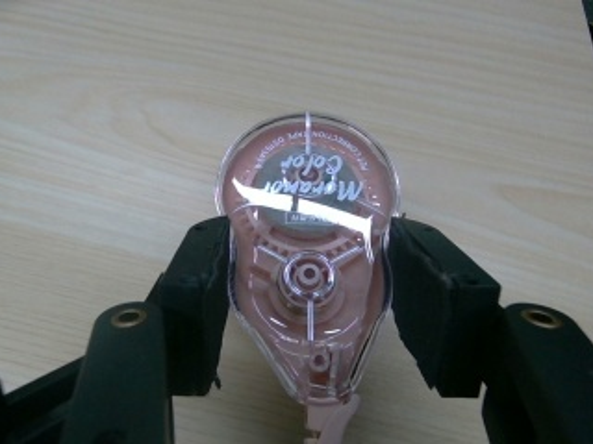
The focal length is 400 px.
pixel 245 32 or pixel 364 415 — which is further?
pixel 245 32

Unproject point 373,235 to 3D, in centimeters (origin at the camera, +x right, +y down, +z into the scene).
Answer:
(1.7, 0.3, 9.0)

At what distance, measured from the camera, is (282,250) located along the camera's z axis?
0.086 m

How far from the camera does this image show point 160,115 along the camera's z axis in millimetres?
174

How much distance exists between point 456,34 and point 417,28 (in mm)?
21

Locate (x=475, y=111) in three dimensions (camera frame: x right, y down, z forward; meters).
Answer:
(0.084, -0.052, 0.194)

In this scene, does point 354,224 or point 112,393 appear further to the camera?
point 354,224

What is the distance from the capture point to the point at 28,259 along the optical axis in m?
0.137

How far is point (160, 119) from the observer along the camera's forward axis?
0.173 metres

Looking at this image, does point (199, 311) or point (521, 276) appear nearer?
point (199, 311)

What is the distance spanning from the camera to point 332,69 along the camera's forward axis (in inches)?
7.82

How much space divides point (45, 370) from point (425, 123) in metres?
0.178

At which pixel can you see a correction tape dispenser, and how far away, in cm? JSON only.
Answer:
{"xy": [306, 250], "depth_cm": 8.5}

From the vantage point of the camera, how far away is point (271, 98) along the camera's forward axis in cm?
18.5

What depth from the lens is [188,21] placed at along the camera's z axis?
0.678 ft

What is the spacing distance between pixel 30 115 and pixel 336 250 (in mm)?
156

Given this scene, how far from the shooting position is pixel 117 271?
0.138m
